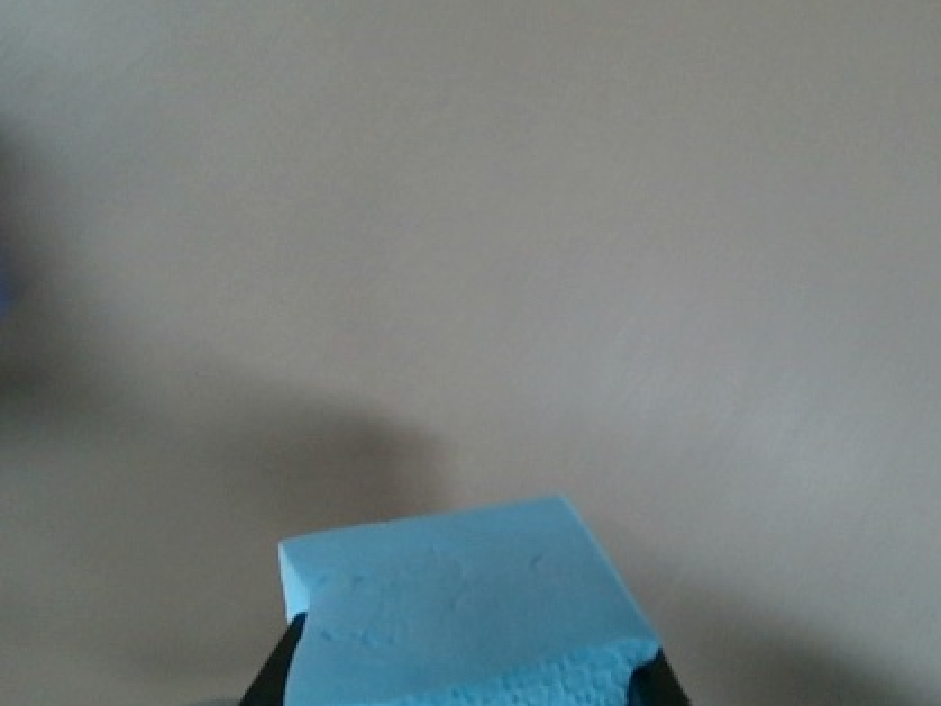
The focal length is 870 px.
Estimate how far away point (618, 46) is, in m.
0.226
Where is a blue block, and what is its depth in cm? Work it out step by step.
Position in the image: (472, 646)
Endpoints: (285, 699), (625, 695)
Size in the image = sqrt((625 - 285)^2 + (699 - 695)^2) = 340 px
Physical size ≈ 5.0 cm
Depth = focal length * physical size / size in the image = 870 * 5.0 / 340 = 12.8 cm
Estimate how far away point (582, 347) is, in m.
0.234
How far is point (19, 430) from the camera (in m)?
0.203
